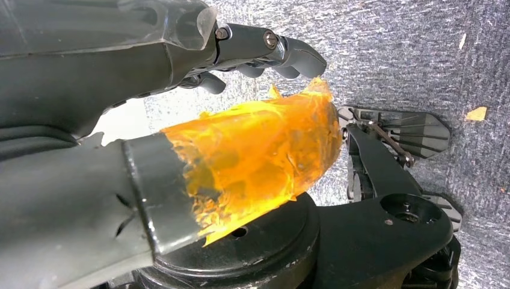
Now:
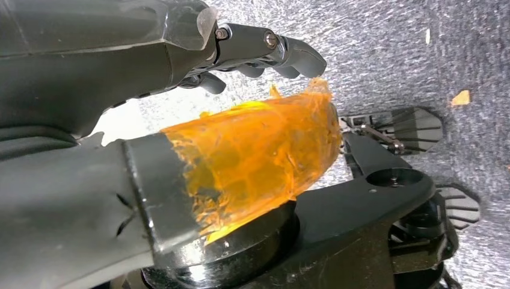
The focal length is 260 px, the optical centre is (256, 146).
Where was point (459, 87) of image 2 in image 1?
[478, 102]
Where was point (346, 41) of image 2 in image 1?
[372, 27]
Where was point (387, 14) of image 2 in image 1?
[425, 6]
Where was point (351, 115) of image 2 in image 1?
[359, 107]
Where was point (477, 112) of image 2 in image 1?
[489, 131]
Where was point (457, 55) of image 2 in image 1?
[487, 68]
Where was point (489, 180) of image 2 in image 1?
[478, 197]
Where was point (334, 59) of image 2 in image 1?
[355, 44]
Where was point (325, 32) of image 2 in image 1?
[352, 12]
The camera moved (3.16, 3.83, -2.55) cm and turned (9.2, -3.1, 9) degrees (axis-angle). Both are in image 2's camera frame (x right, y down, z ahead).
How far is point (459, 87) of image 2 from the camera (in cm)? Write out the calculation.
Same point in image 1: (478, 102)
Lens distortion: small
Corrected for the turn = (478, 102) rotated by (-9.2, 3.1, -9) degrees = (491, 107)
Disparity in x = 491 - 459 = 32 px
Pixels from centre = 491 - 256 = 235 px
Depth = (focal length * move right - pixels from centre * move ahead) / disparity = (260 * 3.16 - 235 * (-2.55)) / 32 = (821.6 - (-599.25)) / 32 = 1420.85 / 32 = 44.4 cm
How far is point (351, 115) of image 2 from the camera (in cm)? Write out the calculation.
Same point in image 1: (359, 107)
Lens distortion: small
Corrected for the turn = (359, 107) rotated by (-9.2, 3.1, -9) degrees = (370, 132)
Disparity in x = 370 - 351 = 19 px
Pixels from centre = 370 - 256 = 114 px
Depth = (focal length * move right - pixels from centre * move ahead) / disparity = (260 * 3.16 - 114 * (-2.55)) / 19 = (821.6 - (-290.7)) / 19 = 1112.3 / 19 = 58.5 cm
